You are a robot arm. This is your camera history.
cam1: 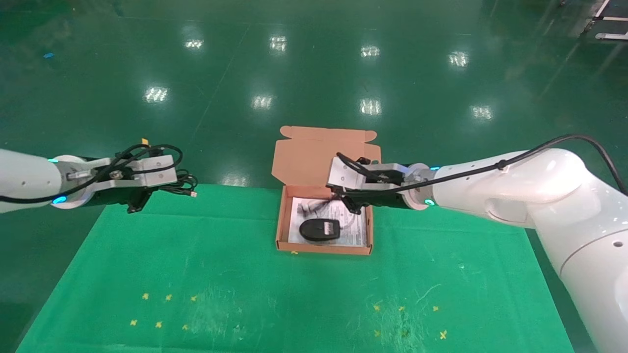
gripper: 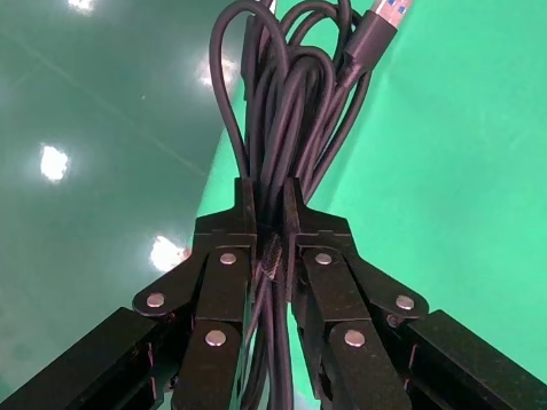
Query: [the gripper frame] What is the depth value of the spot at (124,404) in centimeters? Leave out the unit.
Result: 9.1
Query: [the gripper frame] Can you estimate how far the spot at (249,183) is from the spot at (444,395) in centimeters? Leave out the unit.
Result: 8.3
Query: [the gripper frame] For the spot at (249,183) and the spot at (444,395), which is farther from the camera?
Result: spot at (249,183)
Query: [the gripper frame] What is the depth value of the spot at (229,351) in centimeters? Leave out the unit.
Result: 9.0
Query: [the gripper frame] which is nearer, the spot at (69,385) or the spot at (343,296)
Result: spot at (69,385)
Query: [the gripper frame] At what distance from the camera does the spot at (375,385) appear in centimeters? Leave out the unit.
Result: 8.5
